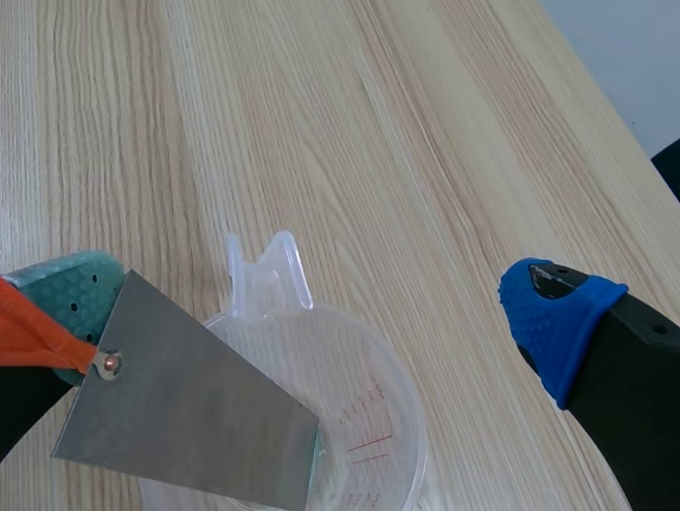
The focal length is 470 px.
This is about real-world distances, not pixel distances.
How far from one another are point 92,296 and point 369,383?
0.120 m

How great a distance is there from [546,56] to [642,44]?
0.386m

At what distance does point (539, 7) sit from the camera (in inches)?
19.14

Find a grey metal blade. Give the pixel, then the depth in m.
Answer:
(191, 423), 0.146 m

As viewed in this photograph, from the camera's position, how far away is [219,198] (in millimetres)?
286

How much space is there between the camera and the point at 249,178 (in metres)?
0.298

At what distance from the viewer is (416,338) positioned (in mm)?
271

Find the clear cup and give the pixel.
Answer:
[389, 390]

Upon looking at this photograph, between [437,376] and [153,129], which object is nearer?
[437,376]

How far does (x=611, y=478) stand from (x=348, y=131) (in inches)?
10.92

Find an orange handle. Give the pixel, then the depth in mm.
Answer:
[13, 326], 79 mm

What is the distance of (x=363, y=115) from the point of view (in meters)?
0.348

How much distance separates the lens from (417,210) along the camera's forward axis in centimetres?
31.7

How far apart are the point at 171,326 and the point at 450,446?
6.87 inches

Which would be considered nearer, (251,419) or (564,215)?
(251,419)

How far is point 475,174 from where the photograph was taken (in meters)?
0.346

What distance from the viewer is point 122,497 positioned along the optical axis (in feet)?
0.666

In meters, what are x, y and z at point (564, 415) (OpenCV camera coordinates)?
(0.134, 0.096, 0.269)

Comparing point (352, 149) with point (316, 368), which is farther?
point (352, 149)

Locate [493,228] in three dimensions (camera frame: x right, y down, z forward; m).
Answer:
(0.109, -0.019, 0.325)
